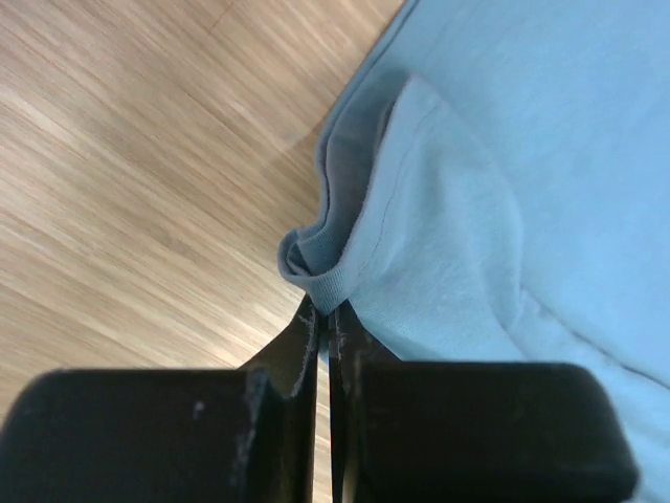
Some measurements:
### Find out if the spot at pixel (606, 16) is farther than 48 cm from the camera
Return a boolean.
false

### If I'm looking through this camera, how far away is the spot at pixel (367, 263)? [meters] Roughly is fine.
0.20

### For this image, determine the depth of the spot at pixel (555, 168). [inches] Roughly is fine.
9

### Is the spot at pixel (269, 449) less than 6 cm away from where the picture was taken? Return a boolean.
true

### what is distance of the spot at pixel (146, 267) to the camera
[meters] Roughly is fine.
0.18

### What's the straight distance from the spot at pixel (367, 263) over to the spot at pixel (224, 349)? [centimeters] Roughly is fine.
8

